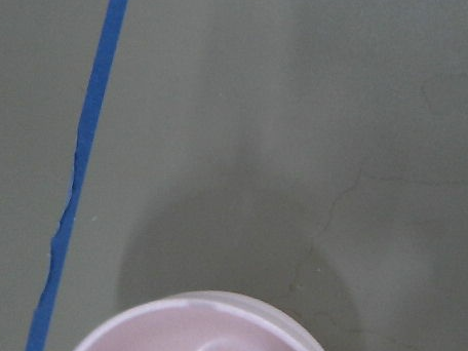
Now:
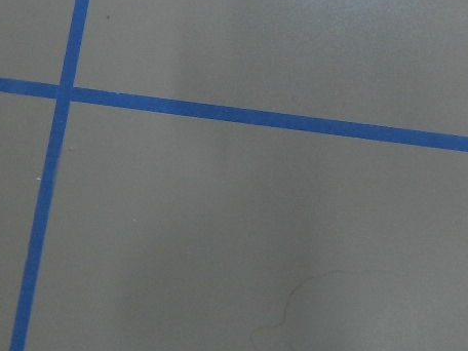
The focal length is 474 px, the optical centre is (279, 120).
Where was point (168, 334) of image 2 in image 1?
[301, 76]
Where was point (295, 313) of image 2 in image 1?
out of view
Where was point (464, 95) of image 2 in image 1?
out of view
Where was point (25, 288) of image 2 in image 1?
[113, 6]
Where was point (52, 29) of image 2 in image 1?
out of view
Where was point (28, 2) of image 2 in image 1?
out of view
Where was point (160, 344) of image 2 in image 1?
[289, 89]
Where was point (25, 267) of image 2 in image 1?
out of view
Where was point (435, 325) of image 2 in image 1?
out of view
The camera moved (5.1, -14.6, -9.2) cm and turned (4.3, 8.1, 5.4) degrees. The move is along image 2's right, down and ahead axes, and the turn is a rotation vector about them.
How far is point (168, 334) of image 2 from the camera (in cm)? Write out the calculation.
In image 1: (301, 76)
Lens distortion: small
Corrected for the turn = (301, 76) rotated by (-4.3, -8.1, -5.4) degrees = (231, 113)
Shift in y = 113 − 334 = -221 px
Pixels from centre = 113 − 120 = -7 px
Depth = (focal length × move down − pixels from centre × move ahead) ÷ shift = (474 × (-14.6) − (-7) × (-9.2)) ÷ (-221) = (-6920.4 − 64.4) ÷ (-221) = -6984.8 ÷ (-221) = 31.6 cm
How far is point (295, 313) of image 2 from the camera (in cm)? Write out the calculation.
In image 1: out of view, so can't triangulate
Depth by eye ≈ 31.3 cm
